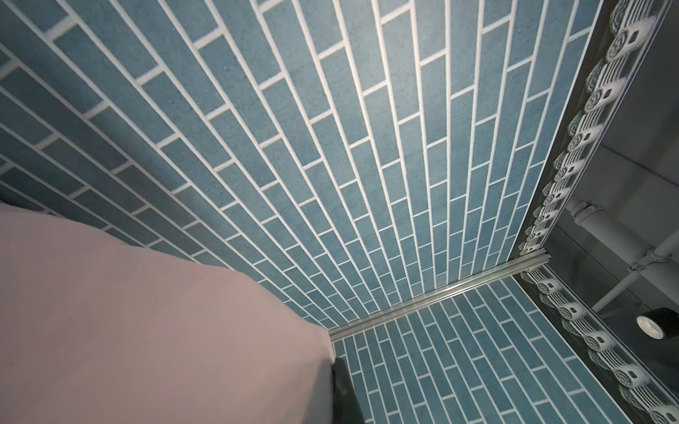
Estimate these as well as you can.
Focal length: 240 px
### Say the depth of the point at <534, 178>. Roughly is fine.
0.53 m

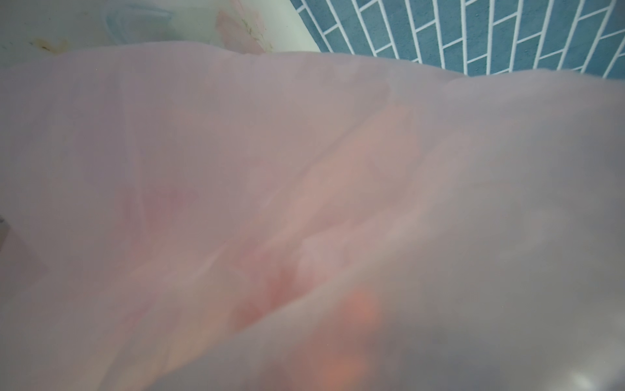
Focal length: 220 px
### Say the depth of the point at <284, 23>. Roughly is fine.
0.39 m

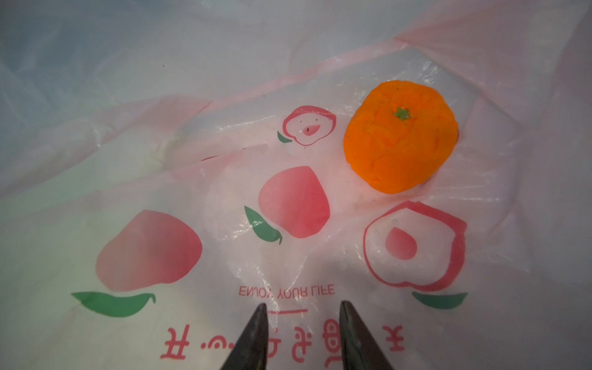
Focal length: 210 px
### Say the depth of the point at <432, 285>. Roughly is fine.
0.13 m

